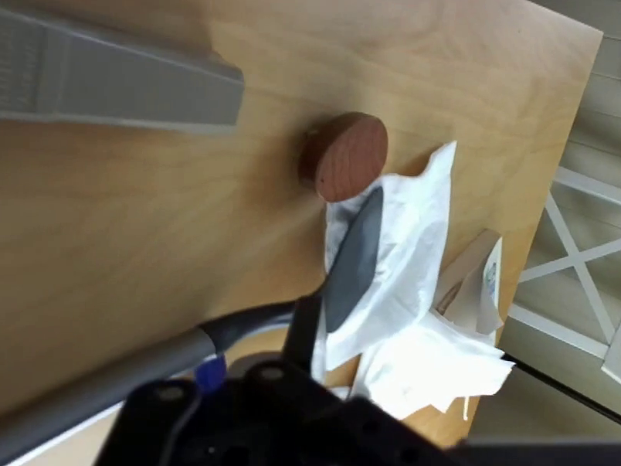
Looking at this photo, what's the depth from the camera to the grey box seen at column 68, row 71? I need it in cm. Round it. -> 19
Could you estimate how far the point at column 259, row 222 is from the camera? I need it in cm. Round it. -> 36
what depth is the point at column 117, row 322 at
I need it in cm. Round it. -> 32
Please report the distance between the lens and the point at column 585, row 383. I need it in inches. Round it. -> 53
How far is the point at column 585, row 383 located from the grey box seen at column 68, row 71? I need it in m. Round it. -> 1.45
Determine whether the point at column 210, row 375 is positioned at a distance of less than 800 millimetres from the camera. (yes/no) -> yes
